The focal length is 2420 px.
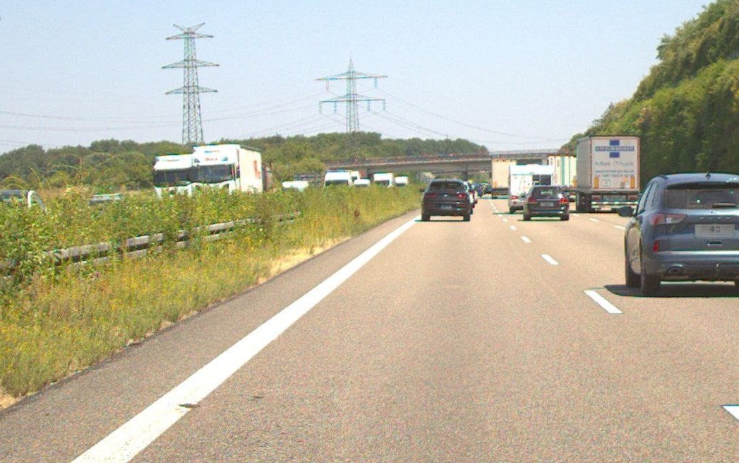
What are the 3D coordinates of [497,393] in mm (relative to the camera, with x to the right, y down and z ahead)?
(927, 1163, 17525)

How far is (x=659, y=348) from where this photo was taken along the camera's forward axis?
2185 centimetres

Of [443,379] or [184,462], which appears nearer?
[184,462]

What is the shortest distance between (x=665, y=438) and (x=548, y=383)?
388 centimetres

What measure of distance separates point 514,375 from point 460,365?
1.03 m

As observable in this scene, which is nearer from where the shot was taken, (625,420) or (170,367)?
(625,420)

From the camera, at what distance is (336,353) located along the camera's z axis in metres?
21.7

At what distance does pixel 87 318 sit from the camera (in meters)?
23.0

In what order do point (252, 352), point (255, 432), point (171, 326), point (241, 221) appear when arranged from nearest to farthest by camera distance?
1. point (255, 432)
2. point (252, 352)
3. point (171, 326)
4. point (241, 221)

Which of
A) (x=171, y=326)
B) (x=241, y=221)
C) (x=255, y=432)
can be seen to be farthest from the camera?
(x=241, y=221)

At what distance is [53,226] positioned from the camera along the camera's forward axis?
2548cm

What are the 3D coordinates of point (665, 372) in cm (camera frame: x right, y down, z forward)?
(237, 112, 1931)

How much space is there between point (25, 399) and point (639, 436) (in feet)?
15.3

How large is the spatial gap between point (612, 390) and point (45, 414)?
14.0 feet

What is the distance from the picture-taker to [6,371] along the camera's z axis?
1654cm

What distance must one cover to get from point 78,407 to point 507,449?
382 centimetres

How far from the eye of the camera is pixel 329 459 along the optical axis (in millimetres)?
13390

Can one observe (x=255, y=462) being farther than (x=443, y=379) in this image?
No

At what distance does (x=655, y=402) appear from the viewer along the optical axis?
16.8 m

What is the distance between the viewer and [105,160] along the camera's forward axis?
95.5 ft

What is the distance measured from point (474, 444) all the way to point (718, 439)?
1.45 meters

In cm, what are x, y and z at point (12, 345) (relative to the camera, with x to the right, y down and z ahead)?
(-281, 89, 1924)

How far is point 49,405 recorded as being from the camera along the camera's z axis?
1663 cm
